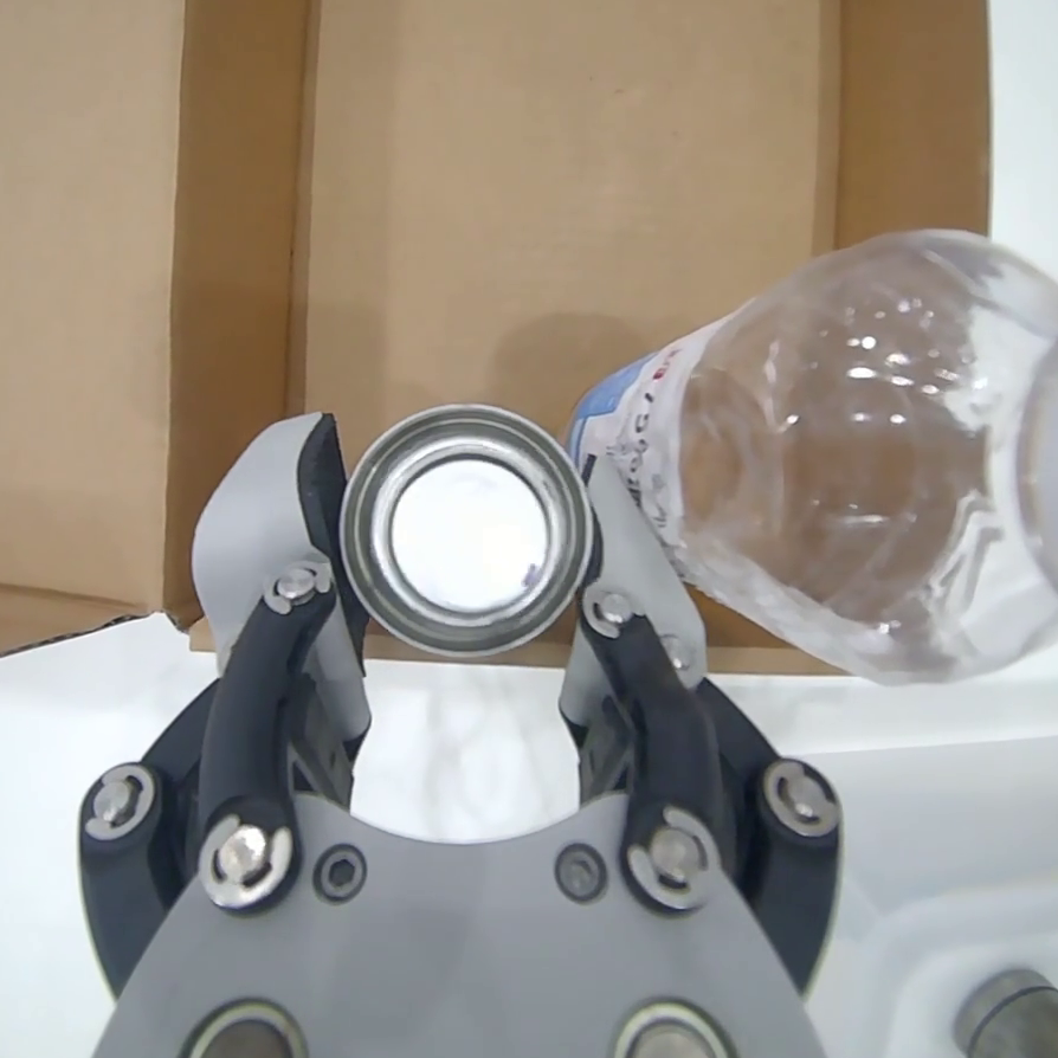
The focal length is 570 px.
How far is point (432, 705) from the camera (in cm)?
21.7
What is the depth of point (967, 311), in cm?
6.2
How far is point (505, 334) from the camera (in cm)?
20.8
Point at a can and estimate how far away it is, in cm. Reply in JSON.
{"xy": [465, 514], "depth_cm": 10.3}
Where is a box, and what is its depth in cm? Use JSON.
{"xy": [144, 154], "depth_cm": 14.3}
